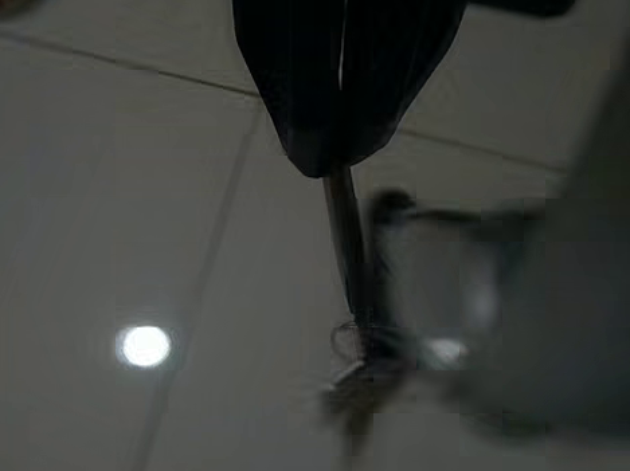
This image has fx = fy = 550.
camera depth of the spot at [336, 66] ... 8 centimeters
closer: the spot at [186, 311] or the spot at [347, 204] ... The spot at [347, 204]
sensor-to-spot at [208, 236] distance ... 61 centimeters
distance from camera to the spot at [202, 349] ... 59 centimeters
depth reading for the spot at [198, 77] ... 64 centimeters
